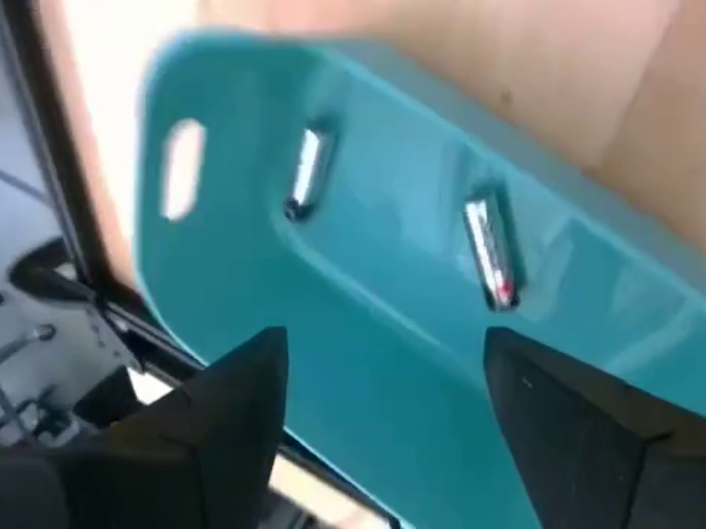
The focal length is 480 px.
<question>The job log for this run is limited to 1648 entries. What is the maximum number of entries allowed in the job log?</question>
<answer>1648 entries</answer>
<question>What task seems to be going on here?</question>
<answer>The gripper seems to be picking up or placing small items in a bin.</answer>
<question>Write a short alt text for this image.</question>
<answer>Gripper above a teal bin</answer>
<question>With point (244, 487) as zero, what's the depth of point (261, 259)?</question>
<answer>Estimated 0.167 m.</answer>
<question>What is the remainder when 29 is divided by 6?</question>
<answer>The remainder is 5.</answer>
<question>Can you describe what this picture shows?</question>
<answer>Two dark gripper fingers reach over a teal plastic bin on a wooden surface, with two small shiny cylinders that look like batteries lying inside it.</answer>
